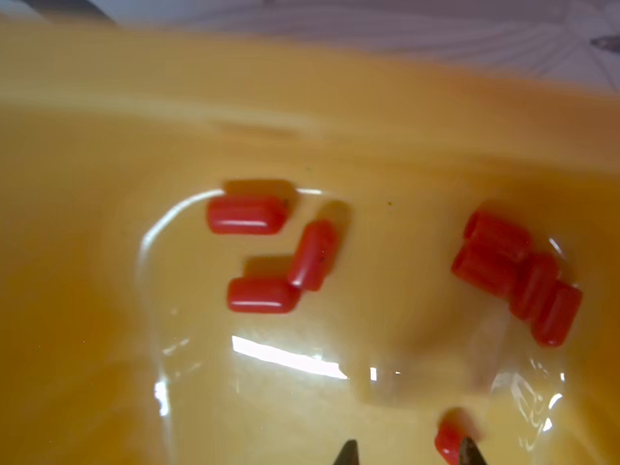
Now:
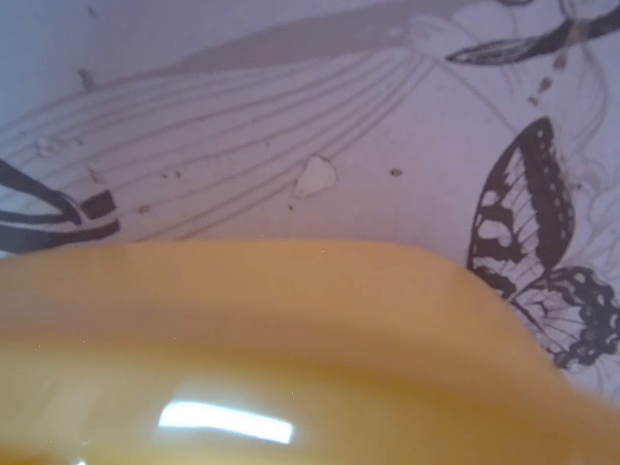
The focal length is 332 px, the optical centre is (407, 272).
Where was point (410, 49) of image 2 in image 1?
[564, 28]
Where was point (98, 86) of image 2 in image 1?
[279, 2]
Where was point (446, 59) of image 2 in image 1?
[590, 42]
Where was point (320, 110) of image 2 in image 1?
[479, 64]
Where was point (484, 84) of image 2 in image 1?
[615, 68]
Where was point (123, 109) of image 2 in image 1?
[299, 29]
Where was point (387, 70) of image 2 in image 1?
[542, 41]
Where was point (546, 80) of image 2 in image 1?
out of view
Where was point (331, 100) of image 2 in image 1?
[490, 57]
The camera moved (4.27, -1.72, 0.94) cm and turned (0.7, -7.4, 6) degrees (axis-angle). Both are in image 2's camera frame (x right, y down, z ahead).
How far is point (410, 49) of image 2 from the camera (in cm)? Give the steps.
In image 1: (564, 28)
Lens distortion: small, but non-square pixels can throw off triangulation
Depth ≈ 6.8 cm
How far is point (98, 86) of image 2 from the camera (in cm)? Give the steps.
In image 1: (279, 2)
Lens distortion: small, but non-square pixels can throw off triangulation
Depth ≈ 7.3 cm
